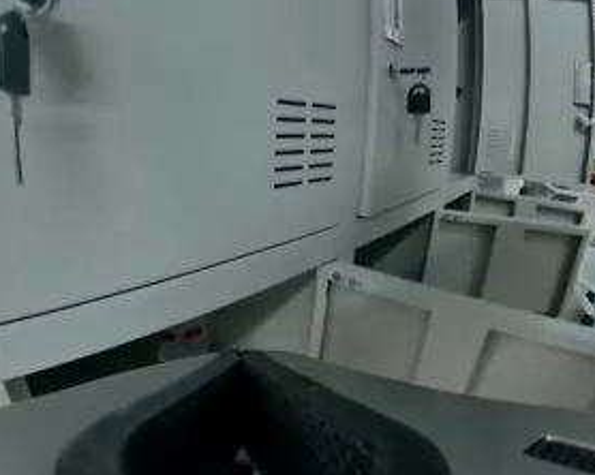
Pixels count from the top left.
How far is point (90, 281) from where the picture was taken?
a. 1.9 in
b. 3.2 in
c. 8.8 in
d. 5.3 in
d
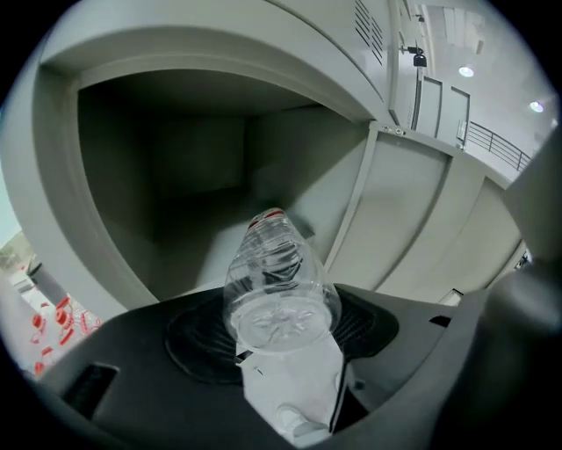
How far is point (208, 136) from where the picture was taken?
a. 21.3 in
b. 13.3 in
b
